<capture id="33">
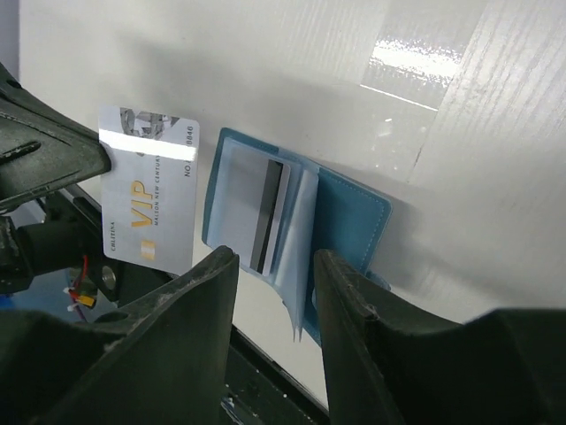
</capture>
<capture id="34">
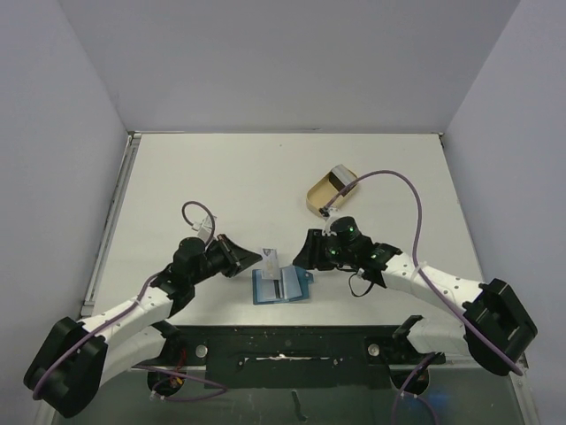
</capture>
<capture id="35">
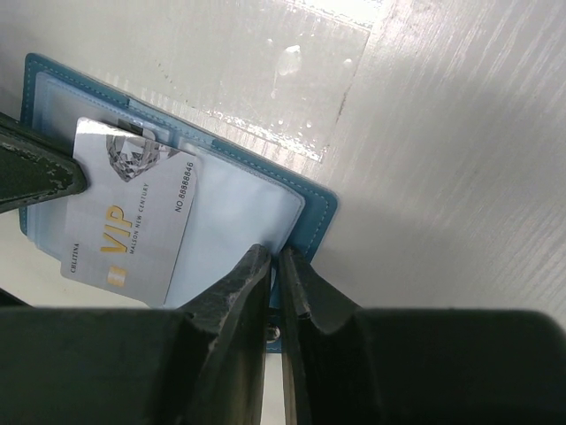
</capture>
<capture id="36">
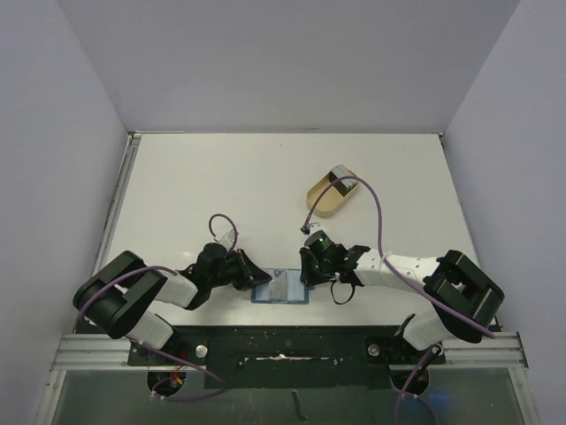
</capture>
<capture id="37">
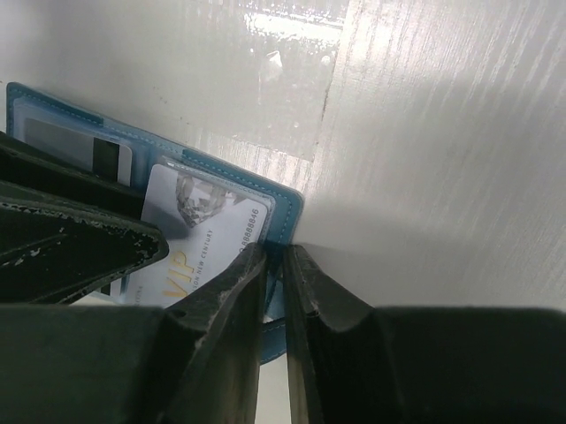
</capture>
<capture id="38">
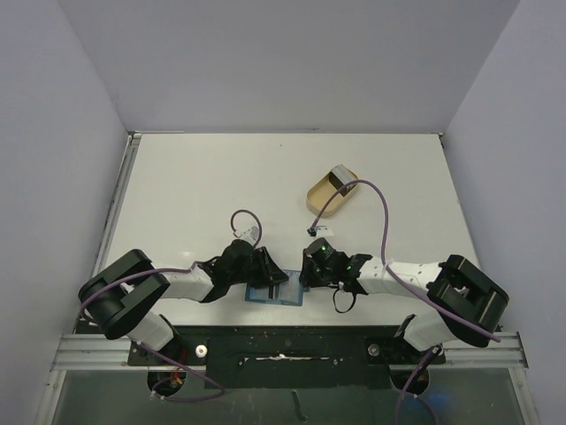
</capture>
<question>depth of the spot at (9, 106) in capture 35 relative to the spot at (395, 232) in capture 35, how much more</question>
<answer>2.7 cm</answer>
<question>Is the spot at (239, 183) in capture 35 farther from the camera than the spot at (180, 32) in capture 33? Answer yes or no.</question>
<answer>No</answer>
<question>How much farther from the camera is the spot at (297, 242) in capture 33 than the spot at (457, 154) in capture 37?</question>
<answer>11.6 cm</answer>
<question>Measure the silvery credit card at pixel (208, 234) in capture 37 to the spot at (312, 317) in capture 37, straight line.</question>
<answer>9.5 cm</answer>
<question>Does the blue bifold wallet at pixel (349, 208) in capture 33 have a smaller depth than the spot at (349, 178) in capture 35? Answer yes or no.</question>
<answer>No</answer>
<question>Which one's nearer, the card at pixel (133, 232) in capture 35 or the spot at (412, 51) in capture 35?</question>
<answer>The spot at (412, 51) in capture 35</answer>
